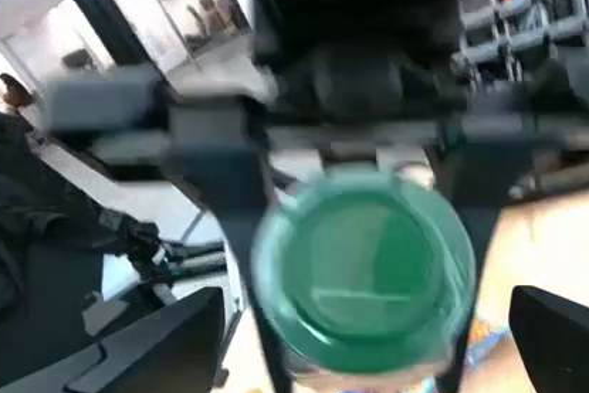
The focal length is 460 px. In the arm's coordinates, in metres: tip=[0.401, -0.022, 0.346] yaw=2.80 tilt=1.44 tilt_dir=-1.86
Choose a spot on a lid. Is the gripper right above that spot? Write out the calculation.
Lid: pixel (362, 264)
Spot straight below the gripper: (366, 303)
Error right in the image ≈ 0.004 m
Error up in the image ≈ -0.007 m (measured in the arm's xy plane; from this camera angle, the point appears above the landing spot)
Image right, in the arm's axes = (cos(yaw), sin(yaw)) = (cos(2.80), sin(2.80)) = (-0.942, 0.335)
Image up, in the arm's axes = (-sin(yaw), cos(yaw)) = (-0.335, -0.942)
Move = error right * image right + error up * image up = 0.004 * (-0.942, 0.335) + (-0.007) * (-0.335, -0.942) = (-0.001, 0.008) m
Goal = tip + move = (0.401, -0.022) + (-0.001, 0.008) = (0.400, -0.014) m
Distance to move = sqrt((-0.001)^2 + 0.008^2) = 0.008 m
Lined up (within 0.02 m)? 0.008 < 0.02, so yes
